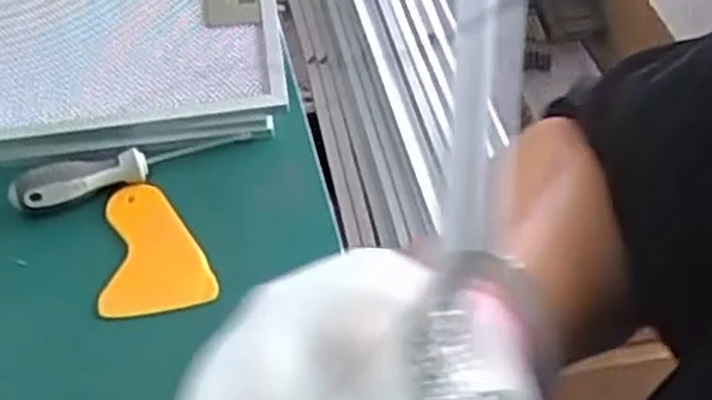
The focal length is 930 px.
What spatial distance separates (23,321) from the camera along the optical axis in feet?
1.82

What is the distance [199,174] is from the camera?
62.4 cm

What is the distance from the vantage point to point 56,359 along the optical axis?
53.5 cm

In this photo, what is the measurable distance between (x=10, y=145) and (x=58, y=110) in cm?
25.8

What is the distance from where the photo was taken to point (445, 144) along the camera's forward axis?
96.1 centimetres

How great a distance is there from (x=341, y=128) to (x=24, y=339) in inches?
16.95

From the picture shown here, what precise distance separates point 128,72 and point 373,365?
71.7 cm

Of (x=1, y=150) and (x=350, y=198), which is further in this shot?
(x=350, y=198)

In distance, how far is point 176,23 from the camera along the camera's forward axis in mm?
816

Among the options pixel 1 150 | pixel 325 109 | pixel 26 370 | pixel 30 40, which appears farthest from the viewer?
pixel 325 109

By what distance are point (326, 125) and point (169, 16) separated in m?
0.19

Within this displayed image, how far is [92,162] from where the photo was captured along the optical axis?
1.974 ft

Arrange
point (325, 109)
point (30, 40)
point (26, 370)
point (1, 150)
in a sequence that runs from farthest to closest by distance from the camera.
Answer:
point (325, 109) > point (30, 40) > point (1, 150) > point (26, 370)

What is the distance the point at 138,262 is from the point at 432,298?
41.3 centimetres

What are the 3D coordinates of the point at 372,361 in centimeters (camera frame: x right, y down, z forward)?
(0.3, 3.2, 18.5)

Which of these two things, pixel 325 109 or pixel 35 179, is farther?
pixel 325 109

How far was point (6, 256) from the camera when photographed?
584 millimetres

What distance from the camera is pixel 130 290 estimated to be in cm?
56.2

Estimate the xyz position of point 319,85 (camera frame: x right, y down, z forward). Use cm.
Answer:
(-3.7, -11.6, 93.9)

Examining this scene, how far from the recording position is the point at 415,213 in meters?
0.88

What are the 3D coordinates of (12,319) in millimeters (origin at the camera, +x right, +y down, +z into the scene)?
(-208, 72, 557)

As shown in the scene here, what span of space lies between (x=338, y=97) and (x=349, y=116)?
0.084ft

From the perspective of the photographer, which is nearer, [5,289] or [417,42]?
[5,289]
